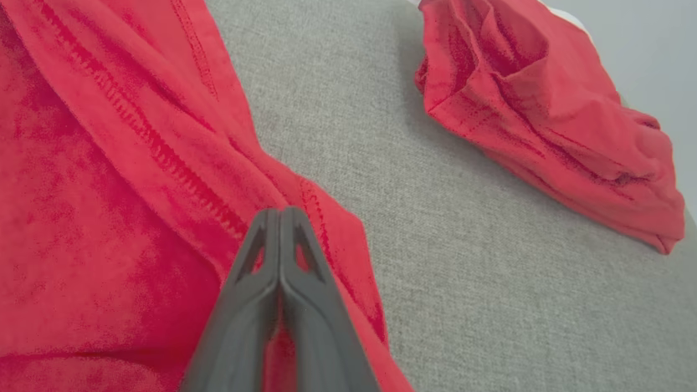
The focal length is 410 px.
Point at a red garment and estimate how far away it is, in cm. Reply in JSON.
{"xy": [515, 84], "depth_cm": 16.6}
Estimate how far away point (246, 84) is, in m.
0.19
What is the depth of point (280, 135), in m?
0.17
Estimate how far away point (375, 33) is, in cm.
25.2
